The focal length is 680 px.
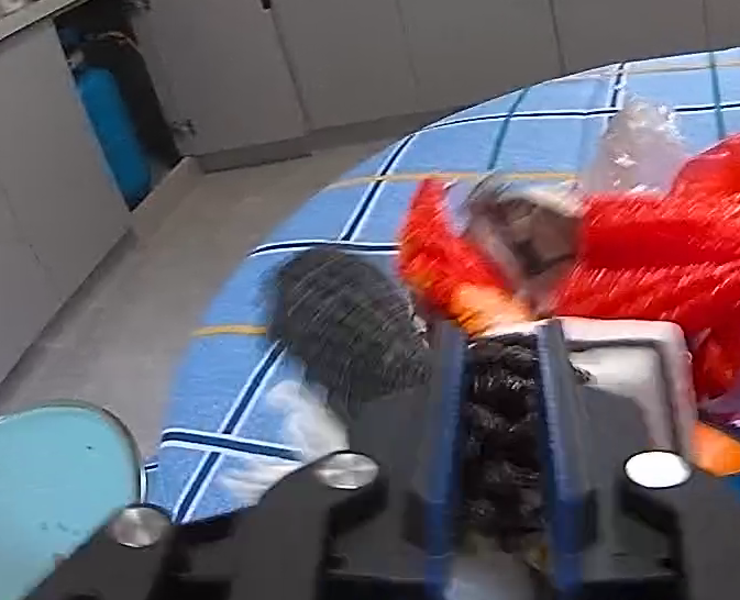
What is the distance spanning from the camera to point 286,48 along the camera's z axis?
6.380 ft

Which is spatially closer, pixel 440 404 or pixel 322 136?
pixel 440 404

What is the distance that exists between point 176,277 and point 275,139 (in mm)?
629

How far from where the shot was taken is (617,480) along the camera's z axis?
0.264 feet

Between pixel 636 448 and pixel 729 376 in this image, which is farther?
pixel 729 376

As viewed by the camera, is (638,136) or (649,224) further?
(638,136)

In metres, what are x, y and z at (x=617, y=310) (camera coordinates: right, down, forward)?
(0.063, 0.004, 0.168)

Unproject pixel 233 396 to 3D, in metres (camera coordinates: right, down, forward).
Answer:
(-0.068, 0.048, 0.329)

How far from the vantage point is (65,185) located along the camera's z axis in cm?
167.2

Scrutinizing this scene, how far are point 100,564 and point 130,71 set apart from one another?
7.479ft

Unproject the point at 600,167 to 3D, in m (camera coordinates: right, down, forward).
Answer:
(0.076, -0.043, 0.212)

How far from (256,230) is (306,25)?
2.025 feet

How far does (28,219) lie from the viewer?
1.54 metres

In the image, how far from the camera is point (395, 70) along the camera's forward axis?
1.91m

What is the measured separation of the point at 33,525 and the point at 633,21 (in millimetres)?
1793

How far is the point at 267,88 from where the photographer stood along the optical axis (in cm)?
204.4

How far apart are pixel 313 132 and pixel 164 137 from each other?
55.8cm

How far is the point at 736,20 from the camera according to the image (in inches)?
60.87

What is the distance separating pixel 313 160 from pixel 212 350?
6.032 feet

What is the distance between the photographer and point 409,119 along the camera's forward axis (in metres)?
2.00

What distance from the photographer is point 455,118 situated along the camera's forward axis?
51.6 centimetres

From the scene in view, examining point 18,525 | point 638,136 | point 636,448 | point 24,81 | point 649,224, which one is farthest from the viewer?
point 24,81

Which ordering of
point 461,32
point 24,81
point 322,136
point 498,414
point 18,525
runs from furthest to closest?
point 322,136
point 461,32
point 24,81
point 18,525
point 498,414
